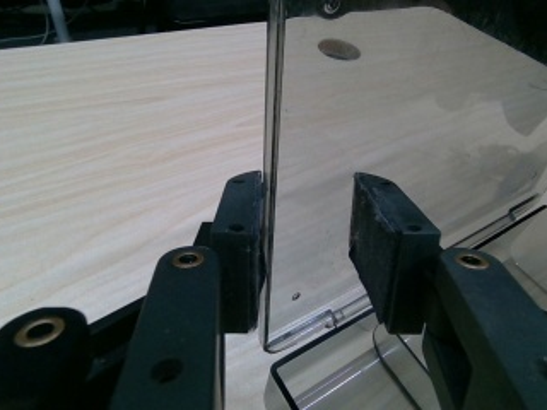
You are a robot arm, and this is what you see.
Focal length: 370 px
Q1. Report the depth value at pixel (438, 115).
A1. 10.8 centimetres

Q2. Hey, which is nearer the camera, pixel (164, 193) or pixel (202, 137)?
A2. pixel (164, 193)

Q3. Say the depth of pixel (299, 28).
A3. 7.0 centimetres

